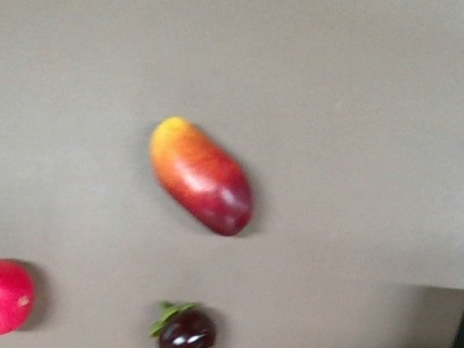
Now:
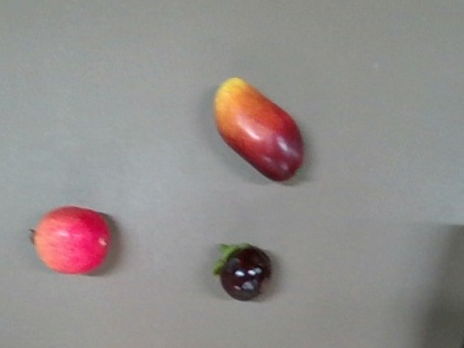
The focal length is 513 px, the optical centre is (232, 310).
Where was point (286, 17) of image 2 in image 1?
[237, 44]
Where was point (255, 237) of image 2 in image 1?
[199, 294]
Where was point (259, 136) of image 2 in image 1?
[201, 187]
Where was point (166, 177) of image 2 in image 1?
[99, 224]
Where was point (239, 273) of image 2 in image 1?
[178, 341]
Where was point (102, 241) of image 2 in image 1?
[23, 301]
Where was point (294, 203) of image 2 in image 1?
[244, 257]
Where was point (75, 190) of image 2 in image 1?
out of view
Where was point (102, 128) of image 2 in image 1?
[24, 166]
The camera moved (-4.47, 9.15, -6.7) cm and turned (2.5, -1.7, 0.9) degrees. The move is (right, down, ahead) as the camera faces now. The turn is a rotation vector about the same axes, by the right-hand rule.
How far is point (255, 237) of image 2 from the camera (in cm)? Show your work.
Same point in image 1: (199, 294)
Lens distortion: small
Corrected for the turn = (199, 294) rotated by (-2.5, 1.7, -0.9) degrees = (214, 317)
Parallax in y = 317 - 237 = 80 px
Pixels from centre = 317 - 310 = 7 px
Depth = (focal length * move down - pixels from centre * move ahead) / parallax = (513 * 9.15 - 7 * (-6.7)) / 80 = (4693.95 - (-46.9)) / 80 = 4740.85 / 80 = 59.3 cm
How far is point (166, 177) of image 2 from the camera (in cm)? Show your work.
Same point in image 1: (99, 224)
Lens distortion: small
Corrected for the turn = (99, 224) rotated by (-2.5, 1.7, -0.9) degrees = (115, 249)
Parallax in y = 249 - 177 = 72 px
Pixels from centre = 249 - 310 = -61 px
Depth = (focal length * move down - pixels from centre * move ahead) / parallax = (513 * 9.15 - (-61) * (-6.7)) / 72 = (4693.95 - 408.7) / 72 = 4285.25 / 72 = 59.5 cm
